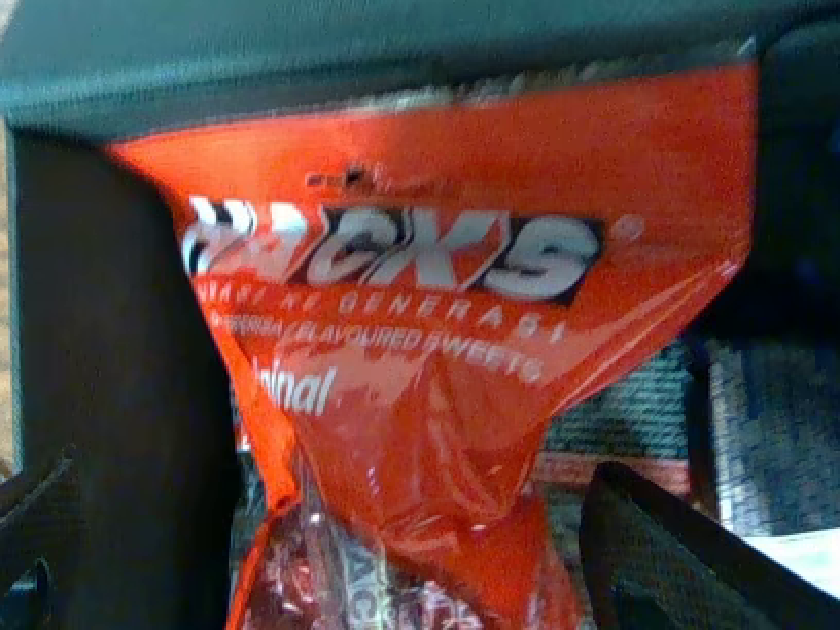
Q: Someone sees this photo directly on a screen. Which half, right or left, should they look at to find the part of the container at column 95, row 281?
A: left
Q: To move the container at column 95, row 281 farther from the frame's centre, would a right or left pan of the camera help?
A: right
